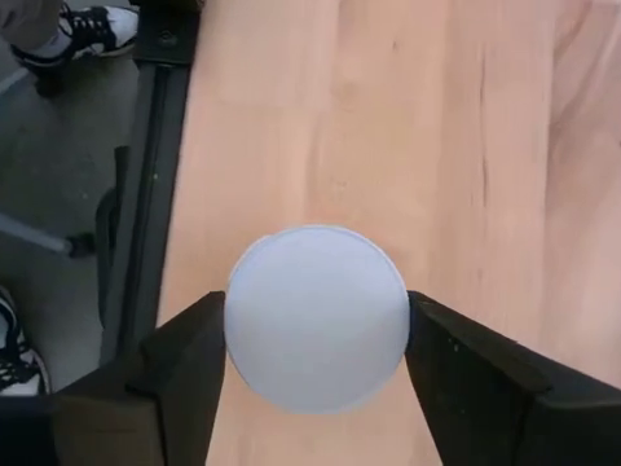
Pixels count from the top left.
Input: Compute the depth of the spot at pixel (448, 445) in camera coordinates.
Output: Depth: 8.4 centimeters.
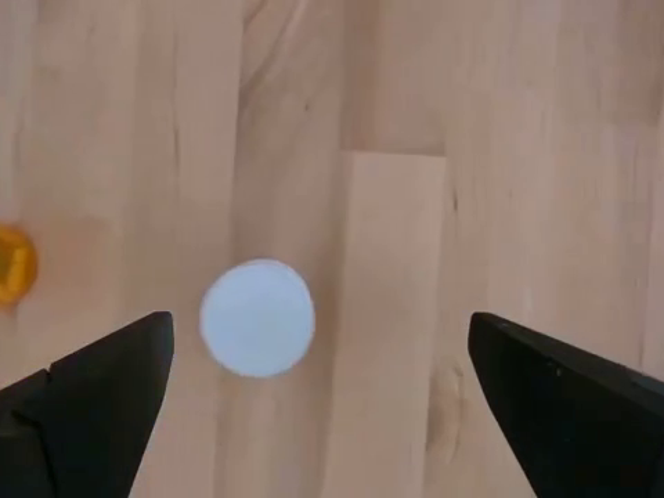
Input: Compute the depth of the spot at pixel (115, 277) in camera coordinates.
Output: Depth: 18.6 centimeters.
